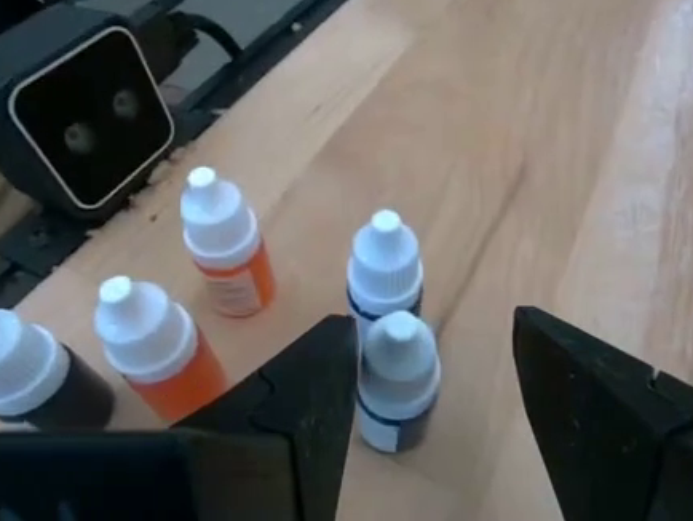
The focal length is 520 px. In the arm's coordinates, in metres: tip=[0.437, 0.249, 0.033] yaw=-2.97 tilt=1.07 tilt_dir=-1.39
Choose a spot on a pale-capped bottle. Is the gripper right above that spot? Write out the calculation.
Pale-capped bottle: at (398, 377)
Spot straight below the gripper: (429, 394)
Error right in the picture ≈ -0.008 m
Error up in the picture ≈ -0.014 m, ignoring height (the point only appears above the landing spot because of the viewpoint)
Picture right, in the arm's axes = (cos(yaw), sin(yaw)) = (cos(-2.97), sin(-2.97)) = (-0.985, -0.171)
Picture up, in the arm's axes = (-sin(yaw), cos(yaw)) = (0.171, -0.985)
Move = error right × picture right + error up × picture up = -0.008 × (-0.985, -0.171) + (-0.014) × (0.171, -0.985) = (0.005, 0.015) m
New position = tip + move = (0.437, 0.249) + (0.005, 0.015) = (0.442, 0.264) m
Length of the move = √(0.005² + 0.015²) = 0.016 m
Lined up (within 0.02 m)? 0.016 < 0.02, so yes
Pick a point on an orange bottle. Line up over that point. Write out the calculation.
Orange bottle: at (229, 248)
Spot straight below the gripper: (429, 394)
Error right in the picture ≈ -0.048 m
Error up in the picture ≈ 0.022 m
Picture right, in the arm's axes = (cos(yaw), sin(yaw)) = (cos(-2.97), sin(-2.97)) = (-0.985, -0.171)
Picture up, in the arm's axes = (-sin(yaw), cos(yaw)) = (0.171, -0.985)
Move = error right × picture right + error up × picture up = -0.048 × (-0.985, -0.171) + 0.022 × (0.171, -0.985) = (0.051, -0.013) m
New position = tip + move = (0.437, 0.249) + (0.051, -0.013) = (0.488, 0.236) m
Length of the move = √(0.051² + (-0.013)²) = 0.053 m
Lined up already (within 0.02 m)? 0.053 ≥ 0.02, so no
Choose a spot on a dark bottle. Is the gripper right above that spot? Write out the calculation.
Dark bottle: at (385, 274)
Spot straight below the gripper: (429, 394)
Error right in the picture ≈ -0.010 m
Error up in the picture ≈ 0.010 m
Picture right, in the arm's axes = (cos(yaw), sin(yaw)) = (cos(-2.97), sin(-2.97)) = (-0.985, -0.171)
Picture up, in the arm's axes = (-sin(yaw), cos(yaw)) = (0.171, -0.985)
Move = error right × picture right + error up × picture up = -0.010 × (-0.985, -0.171) + 0.010 × (0.171, -0.985) = (0.012, -0.008) m
New position = tip + move = (0.437, 0.249) + (0.012, -0.008) = (0.449, 0.241) m
Length of the move = √(0.012² + (-0.008)²) = 0.014 m
Lined up (within 0.02 m)? 0.014 < 0.02, so yes
